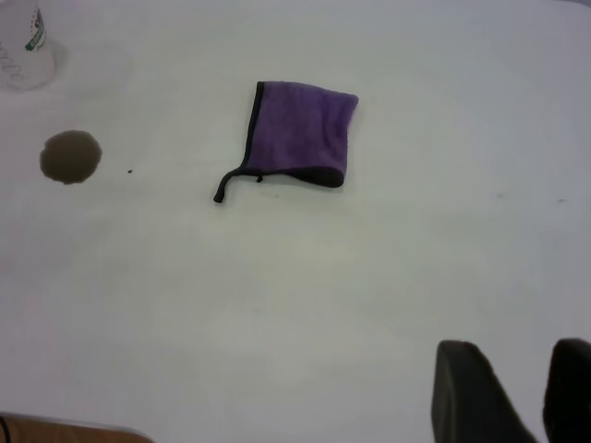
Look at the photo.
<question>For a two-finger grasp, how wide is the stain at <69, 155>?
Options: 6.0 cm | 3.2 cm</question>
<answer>6.0 cm</answer>
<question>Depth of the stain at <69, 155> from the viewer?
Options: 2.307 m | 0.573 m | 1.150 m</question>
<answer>0.573 m</answer>
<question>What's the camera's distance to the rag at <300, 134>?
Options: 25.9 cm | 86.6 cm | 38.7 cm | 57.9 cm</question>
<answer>57.9 cm</answer>
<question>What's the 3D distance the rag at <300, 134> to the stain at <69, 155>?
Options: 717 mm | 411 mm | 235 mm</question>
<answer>235 mm</answer>
